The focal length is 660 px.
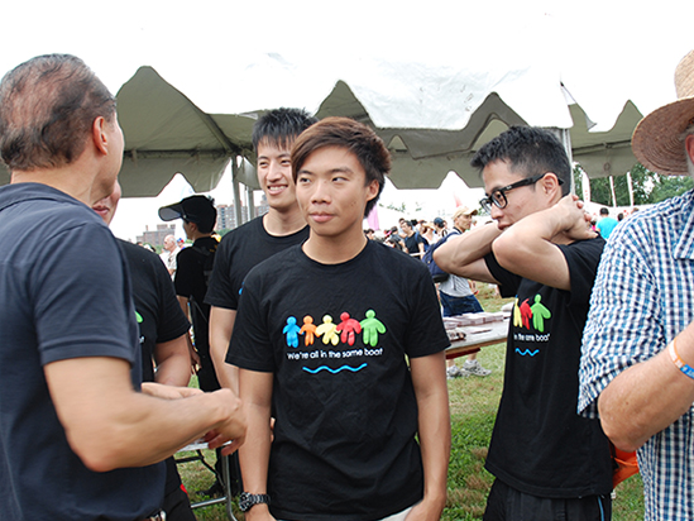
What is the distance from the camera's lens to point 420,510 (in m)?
2.09

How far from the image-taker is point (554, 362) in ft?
7.08

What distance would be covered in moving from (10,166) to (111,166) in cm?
21

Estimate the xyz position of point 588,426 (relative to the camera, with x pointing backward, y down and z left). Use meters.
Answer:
(-2.09, 0.55, -0.79)

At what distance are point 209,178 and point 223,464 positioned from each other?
3885 millimetres

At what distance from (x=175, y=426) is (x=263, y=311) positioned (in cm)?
82

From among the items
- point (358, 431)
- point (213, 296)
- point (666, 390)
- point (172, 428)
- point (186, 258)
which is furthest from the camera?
point (186, 258)

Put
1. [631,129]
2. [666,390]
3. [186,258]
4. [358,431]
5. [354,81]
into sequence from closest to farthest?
[666,390] → [358,431] → [354,81] → [186,258] → [631,129]

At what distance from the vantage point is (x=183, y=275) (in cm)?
466

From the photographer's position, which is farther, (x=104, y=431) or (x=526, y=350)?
(x=526, y=350)

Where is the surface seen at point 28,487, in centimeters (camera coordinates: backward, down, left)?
(-140, 47, 66)

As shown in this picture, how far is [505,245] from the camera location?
213 centimetres

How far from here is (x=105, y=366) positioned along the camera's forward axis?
1.29 m

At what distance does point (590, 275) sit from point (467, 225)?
30.2ft

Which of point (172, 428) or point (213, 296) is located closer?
point (172, 428)

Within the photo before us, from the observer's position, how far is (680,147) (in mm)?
1539

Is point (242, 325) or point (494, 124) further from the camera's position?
point (494, 124)

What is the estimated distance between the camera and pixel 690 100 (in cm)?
131

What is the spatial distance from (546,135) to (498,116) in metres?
2.65

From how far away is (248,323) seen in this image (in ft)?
7.16

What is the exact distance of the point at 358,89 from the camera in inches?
146

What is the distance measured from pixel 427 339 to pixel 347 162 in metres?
0.65

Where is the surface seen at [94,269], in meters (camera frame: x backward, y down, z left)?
(-1.35, 0.02, 0.51)
